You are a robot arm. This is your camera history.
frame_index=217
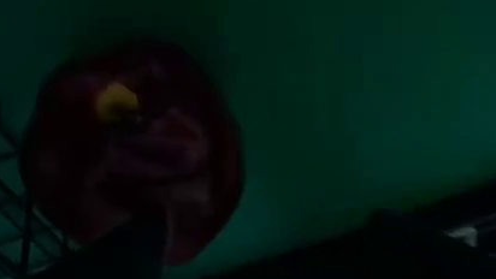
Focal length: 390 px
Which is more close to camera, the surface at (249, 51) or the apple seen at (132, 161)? the apple seen at (132, 161)
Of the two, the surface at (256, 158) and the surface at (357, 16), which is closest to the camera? Should be the surface at (357, 16).
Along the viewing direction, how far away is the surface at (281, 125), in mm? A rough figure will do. It's roughly 173 mm from the lens.
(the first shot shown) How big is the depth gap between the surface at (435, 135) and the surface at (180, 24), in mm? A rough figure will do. 51 mm behind.
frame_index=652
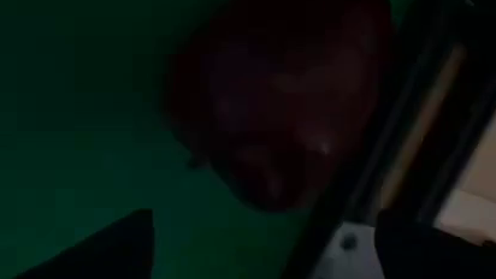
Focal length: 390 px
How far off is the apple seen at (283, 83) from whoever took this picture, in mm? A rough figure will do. Its depth is about 133 mm.
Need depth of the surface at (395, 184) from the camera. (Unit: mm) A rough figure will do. 215 mm or so.
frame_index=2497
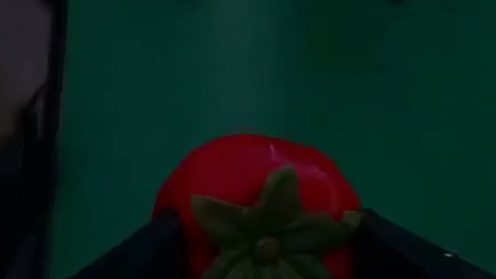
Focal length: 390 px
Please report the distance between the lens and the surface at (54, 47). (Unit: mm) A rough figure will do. 457 mm, roughly.
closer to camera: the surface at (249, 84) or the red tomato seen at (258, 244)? The red tomato seen at (258, 244) is closer.
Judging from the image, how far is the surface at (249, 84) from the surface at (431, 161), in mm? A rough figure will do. They're about 181 mm apart.
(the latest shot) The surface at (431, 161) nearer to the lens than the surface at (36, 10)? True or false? true
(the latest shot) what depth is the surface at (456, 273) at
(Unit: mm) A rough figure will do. About 68 mm from the camera.
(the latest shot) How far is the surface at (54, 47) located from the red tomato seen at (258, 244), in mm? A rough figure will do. Estimated: 451 mm.
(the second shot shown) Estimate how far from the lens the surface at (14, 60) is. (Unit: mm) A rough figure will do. About 139 mm from the camera.
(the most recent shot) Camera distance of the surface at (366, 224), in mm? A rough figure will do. Looks like 94 mm.
